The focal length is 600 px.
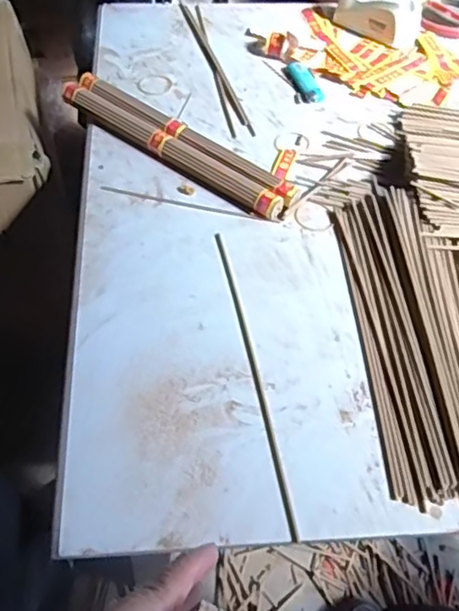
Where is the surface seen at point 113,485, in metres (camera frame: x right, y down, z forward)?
(-0.090, 0.140, 0.460)

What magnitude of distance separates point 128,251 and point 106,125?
7.96 inches

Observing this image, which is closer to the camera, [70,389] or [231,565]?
[70,389]

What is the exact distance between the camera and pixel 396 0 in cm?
82.5

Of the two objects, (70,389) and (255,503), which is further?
(70,389)

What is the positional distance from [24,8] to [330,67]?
814 millimetres

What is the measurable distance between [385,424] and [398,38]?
59.6 centimetres

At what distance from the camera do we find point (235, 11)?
890 millimetres

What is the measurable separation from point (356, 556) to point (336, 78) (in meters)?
0.662

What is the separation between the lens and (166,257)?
60.5 cm

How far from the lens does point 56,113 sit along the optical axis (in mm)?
1354

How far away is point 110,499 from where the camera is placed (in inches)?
17.86

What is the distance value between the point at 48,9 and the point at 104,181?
2.839 feet

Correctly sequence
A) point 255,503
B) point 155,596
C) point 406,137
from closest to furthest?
1. point 155,596
2. point 255,503
3. point 406,137

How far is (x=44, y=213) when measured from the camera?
3.203 ft

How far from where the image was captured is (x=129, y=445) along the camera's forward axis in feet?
1.573

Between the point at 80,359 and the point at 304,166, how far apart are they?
34.7 centimetres

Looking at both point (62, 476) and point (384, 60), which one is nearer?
point (62, 476)

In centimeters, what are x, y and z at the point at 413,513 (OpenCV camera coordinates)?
(14.1, 16.0, 46.0)

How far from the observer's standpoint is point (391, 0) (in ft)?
2.716

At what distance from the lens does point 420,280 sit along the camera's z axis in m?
0.586

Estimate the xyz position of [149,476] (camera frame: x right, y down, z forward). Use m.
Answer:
(-0.063, 0.134, 0.466)

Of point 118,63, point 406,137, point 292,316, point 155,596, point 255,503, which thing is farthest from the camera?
point 118,63
